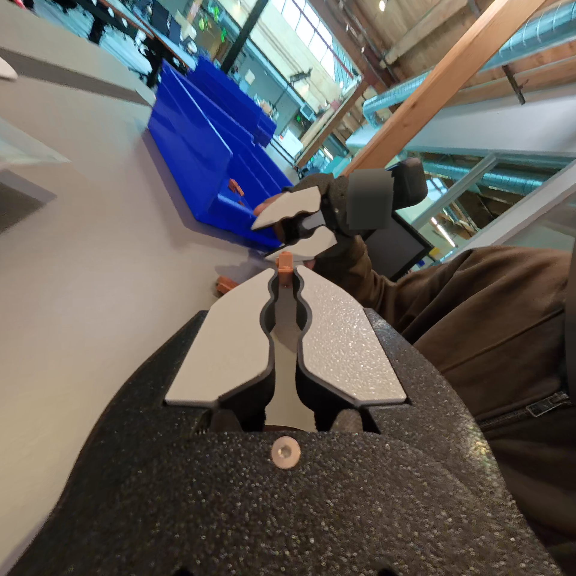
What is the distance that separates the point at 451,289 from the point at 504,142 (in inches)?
135.97

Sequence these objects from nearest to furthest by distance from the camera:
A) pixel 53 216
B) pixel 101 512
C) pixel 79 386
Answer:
pixel 101 512, pixel 79 386, pixel 53 216

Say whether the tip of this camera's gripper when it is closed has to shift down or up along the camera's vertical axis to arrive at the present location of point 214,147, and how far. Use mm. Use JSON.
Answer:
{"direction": "up", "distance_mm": 165}

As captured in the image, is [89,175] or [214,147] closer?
[89,175]

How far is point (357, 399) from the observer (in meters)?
0.064

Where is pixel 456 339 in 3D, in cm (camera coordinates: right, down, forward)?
(21.4, 6.5, 30.6)

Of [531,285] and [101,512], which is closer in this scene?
[101,512]

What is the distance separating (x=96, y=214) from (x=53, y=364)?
5.78 inches

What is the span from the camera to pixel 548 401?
22.2 cm

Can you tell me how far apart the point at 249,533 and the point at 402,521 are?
2.6cm

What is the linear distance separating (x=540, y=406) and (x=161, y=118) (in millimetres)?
613

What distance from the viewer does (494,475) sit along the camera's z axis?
0.162 feet

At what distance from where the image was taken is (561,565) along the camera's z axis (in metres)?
0.171

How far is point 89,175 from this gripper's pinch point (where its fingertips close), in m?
0.248

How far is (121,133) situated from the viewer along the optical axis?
0.353m

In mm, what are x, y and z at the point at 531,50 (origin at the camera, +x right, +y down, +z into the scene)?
(1819, -1779, 1808)

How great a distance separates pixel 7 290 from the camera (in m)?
0.134

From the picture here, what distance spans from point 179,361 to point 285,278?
7.2 cm

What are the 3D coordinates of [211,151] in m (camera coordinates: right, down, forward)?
(-0.097, -0.172, 0.304)

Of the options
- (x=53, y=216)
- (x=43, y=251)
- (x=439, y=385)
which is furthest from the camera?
(x=53, y=216)

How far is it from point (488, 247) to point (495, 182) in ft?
13.351

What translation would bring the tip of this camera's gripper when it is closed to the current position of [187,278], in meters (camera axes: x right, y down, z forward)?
(-0.101, 0.000, 0.100)

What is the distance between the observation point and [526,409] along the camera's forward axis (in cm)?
23.4

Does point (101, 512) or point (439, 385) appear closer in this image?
point (101, 512)

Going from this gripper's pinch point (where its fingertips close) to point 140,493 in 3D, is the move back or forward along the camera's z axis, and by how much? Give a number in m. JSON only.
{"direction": "back", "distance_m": 0.100}

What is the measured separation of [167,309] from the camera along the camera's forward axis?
0.660 ft

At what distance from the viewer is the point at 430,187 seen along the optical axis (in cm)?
424.2
